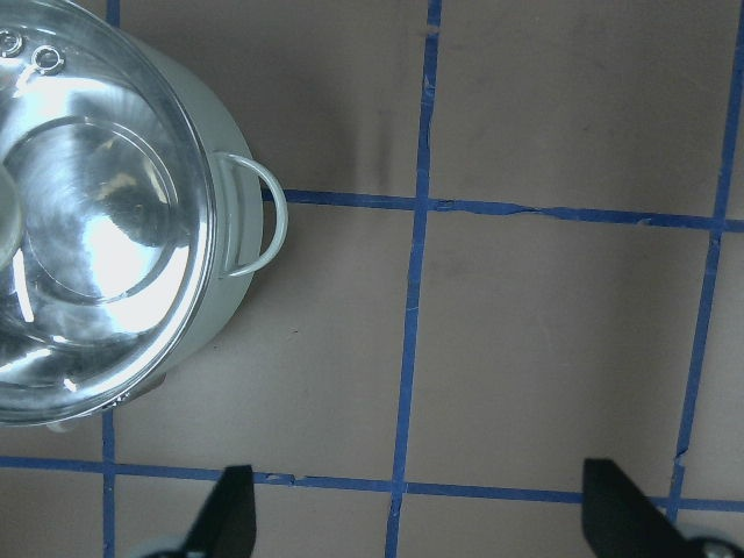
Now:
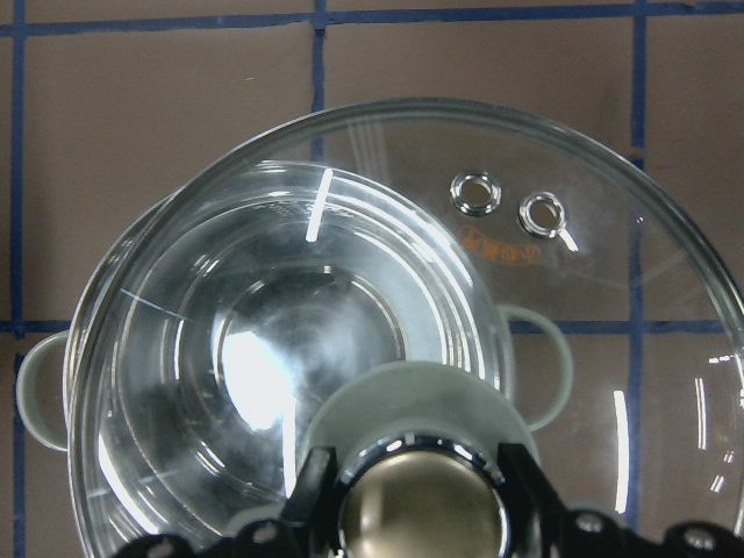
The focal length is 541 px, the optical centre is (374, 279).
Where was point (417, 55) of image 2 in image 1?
out of view
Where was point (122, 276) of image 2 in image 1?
out of view
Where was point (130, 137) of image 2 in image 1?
out of view
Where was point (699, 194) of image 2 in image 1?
[490, 76]
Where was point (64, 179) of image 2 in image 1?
out of view
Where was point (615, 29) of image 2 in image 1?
out of view
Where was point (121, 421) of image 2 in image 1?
out of view
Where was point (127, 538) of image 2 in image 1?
out of view
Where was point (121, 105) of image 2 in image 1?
out of view
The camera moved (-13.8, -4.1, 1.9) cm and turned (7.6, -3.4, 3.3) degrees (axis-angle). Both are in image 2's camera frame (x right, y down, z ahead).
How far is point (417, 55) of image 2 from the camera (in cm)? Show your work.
Match in image 1: out of view, so can't triangulate
Depth by eye ≈ 41.4 cm
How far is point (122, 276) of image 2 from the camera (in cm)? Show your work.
Match in image 1: out of view, so can't triangulate
Depth by eye ≈ 18.9 cm
